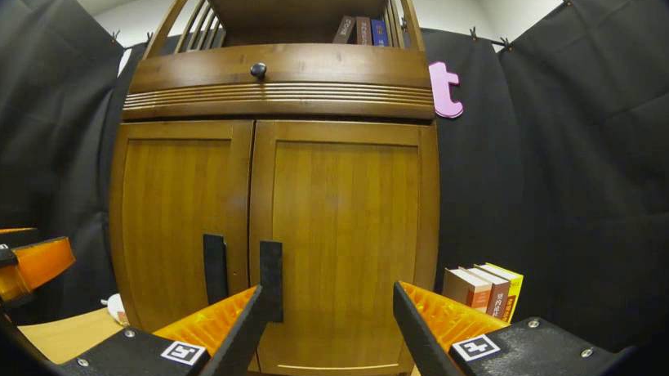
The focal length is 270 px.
30 cm — is point (x=249, y=240) closer than that to the camera?
Answer: no
Let me know the depth of the drawer knob near (x=258, y=69).
Answer: It's about 38 cm away.
What depth does the camera see point (x=178, y=203) at?
Answer: Maybe 38 cm.
How far does the camera sit from point (x=533, y=203)?
Answer: The depth is 98 cm.
Can you measure point (x=264, y=18) to the drawer knob near (x=258, y=69)?
Answer: approx 67 cm
